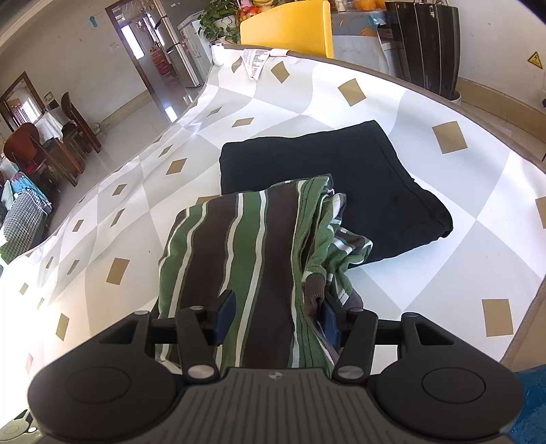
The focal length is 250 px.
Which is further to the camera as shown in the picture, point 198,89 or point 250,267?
point 198,89

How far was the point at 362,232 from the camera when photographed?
0.244 meters

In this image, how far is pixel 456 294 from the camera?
21.3 cm

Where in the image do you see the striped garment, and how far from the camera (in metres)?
(238, 246), 0.240 metres

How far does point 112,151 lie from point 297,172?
2.439m

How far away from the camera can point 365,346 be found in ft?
0.221

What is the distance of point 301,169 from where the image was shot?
30.3 centimetres

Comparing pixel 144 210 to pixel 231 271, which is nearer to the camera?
pixel 231 271

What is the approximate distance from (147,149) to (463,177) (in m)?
0.843

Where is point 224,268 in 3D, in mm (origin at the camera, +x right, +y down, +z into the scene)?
(-45, 28, 227)

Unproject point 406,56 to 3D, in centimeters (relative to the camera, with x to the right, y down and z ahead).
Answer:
(49.4, -67.9, 68.0)

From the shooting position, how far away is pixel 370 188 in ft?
0.909

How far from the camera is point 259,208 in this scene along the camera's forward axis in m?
0.258

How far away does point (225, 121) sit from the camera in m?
0.546

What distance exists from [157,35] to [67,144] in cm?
169.6

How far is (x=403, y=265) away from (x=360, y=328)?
196mm

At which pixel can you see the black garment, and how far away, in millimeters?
[341, 178], 289 millimeters

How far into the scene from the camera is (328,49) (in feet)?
1.302

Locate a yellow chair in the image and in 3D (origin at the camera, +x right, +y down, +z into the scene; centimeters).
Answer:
[290, 27], at (3.5, -46.4, 41.8)
